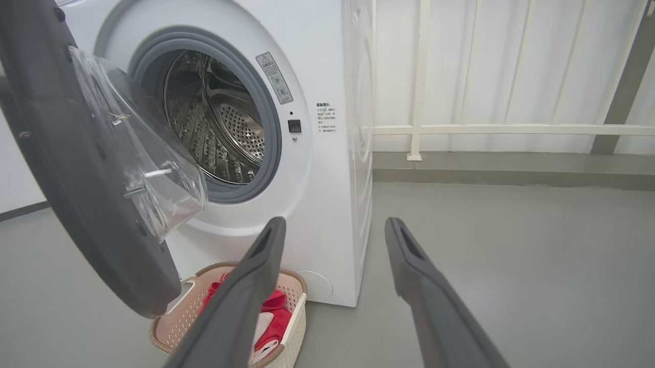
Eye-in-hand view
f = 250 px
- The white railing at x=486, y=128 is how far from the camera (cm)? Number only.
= 118.1
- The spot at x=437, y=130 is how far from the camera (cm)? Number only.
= 123.3
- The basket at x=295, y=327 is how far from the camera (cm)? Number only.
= 47.4
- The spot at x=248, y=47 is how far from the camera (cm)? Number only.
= 39.4
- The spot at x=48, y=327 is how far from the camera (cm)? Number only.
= 68.0
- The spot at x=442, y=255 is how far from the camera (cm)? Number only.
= 79.8
